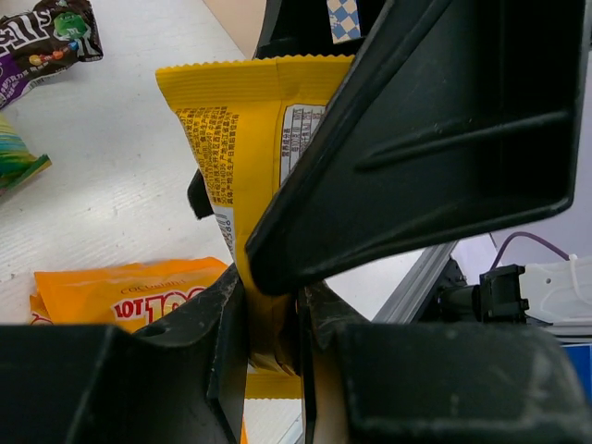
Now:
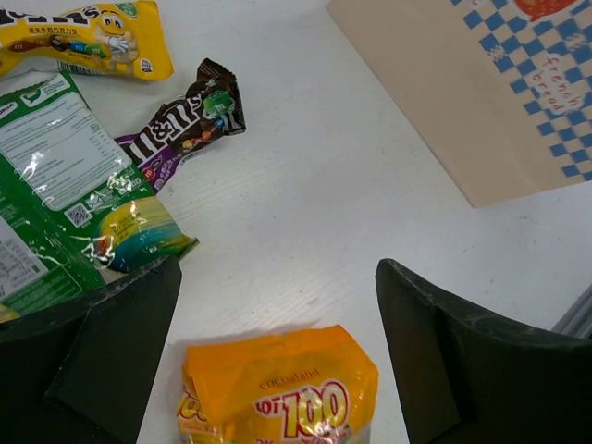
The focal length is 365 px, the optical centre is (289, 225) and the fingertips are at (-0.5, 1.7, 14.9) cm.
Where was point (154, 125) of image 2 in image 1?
out of view
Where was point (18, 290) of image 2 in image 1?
out of view
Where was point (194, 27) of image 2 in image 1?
out of view
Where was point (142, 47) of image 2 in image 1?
out of view
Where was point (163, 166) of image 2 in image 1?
[5, 80]
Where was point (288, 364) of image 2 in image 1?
[153, 278]
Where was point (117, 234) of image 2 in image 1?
out of view
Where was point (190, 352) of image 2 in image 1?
[38, 277]
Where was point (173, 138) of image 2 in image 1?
[16, 47]
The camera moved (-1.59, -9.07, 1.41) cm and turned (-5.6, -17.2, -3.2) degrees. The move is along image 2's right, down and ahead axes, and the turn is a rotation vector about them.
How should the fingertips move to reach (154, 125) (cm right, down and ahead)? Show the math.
Match in image 1: out of view, so can't triangulate
Estimated depth ~ 25.3 cm
Right of the camera = (x - centre x) * depth / focal length = (154 - 289) * 25.3 / 365 = -9.4 cm
Down from the camera = (y - centre y) * depth / focal length = (125 - 225) * 25.3 / 365 = -6.9 cm
From the fingertips = (right, down, depth) - fingertips = (-9.4, -6.9, 25.3) - (-0.5, 1.7, 14.9) = (-8.9, -8.6, 10.4) cm
Would the fingertips close on that exact spot? no
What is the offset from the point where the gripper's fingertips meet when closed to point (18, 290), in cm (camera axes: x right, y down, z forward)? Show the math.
Match in image 1: out of view, so can't triangulate
Estimated depth ~ 21.3 cm
Right of the camera ~ -16.0 cm
Down from the camera ~ 3.9 cm
From the fingertips = (right, down, depth) - fingertips = (-16.0, 3.9, 21.3) - (-0.5, 1.7, 14.9) = (-15.5, 2.2, 6.4) cm
Would the fingertips close on that exact spot? no
